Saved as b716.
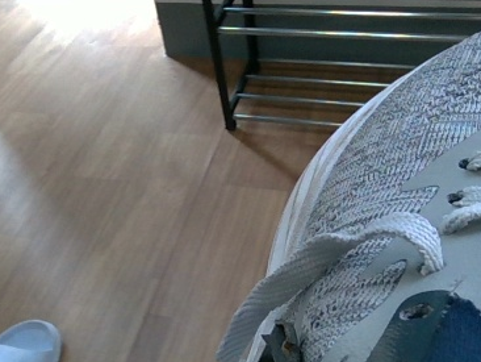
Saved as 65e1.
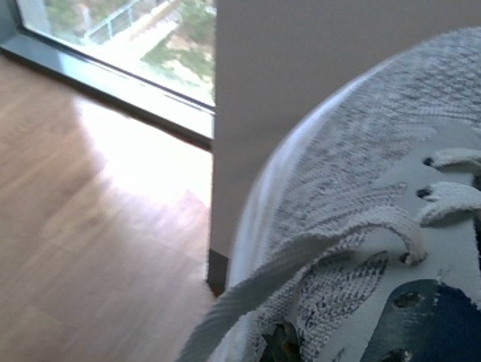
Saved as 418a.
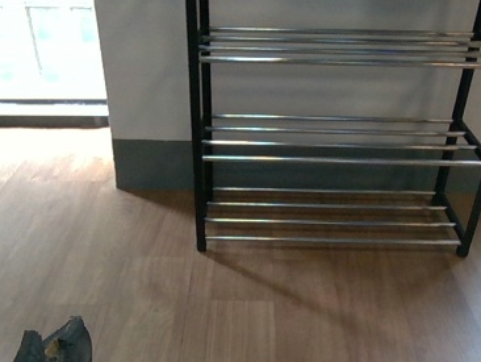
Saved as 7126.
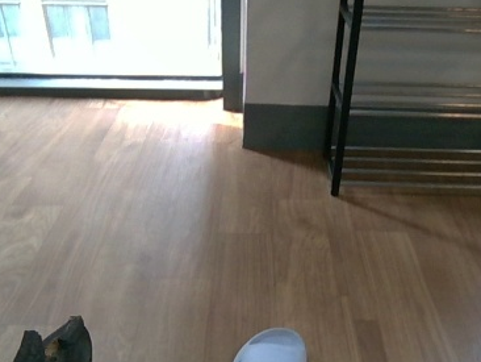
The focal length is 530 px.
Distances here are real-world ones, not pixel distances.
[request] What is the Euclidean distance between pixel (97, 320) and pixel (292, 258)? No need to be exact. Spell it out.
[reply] Thirty-four centimetres.
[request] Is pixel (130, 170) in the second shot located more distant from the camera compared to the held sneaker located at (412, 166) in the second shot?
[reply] Yes.
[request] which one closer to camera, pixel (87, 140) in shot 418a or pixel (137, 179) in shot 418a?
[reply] Pixel (137, 179) in shot 418a.
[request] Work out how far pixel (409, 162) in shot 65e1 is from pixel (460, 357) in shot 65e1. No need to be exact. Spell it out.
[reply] Seven centimetres.
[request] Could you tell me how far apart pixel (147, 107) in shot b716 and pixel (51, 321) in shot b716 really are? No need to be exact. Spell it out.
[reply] Forty-seven centimetres.
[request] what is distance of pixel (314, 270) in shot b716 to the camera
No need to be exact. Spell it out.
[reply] Ten centimetres.
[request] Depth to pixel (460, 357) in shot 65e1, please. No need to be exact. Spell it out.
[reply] Six centimetres.
